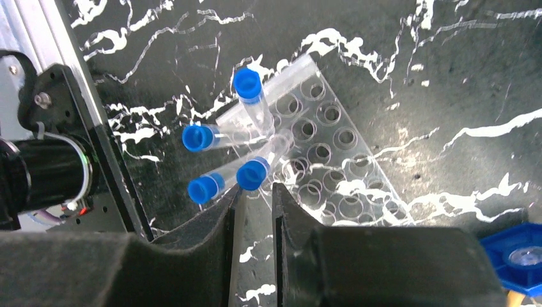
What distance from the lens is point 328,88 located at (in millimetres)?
199

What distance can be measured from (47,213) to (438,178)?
36.8 centimetres

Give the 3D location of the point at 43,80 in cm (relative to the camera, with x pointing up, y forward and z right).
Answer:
(7.5, 27.2, -22.7)

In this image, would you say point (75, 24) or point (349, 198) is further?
point (75, 24)

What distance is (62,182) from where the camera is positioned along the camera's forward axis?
23.4cm

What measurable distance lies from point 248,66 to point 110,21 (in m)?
0.14

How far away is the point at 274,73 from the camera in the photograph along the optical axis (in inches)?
8.25

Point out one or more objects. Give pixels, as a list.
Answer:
- clear rack (326, 167)

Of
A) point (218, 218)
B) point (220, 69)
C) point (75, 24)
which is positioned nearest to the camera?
point (218, 218)

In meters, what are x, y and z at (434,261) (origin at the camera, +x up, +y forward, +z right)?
(-0.012, 0.031, 0.019)

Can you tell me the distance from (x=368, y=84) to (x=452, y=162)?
0.08m

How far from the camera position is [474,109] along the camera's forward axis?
0.17 meters

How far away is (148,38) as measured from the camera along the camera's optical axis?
0.24 metres

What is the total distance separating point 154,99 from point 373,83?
181 millimetres

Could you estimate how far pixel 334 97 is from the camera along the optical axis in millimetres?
199

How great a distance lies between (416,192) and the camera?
7.48 inches

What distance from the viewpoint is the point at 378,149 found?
19.4cm

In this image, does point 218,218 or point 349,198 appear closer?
point 218,218
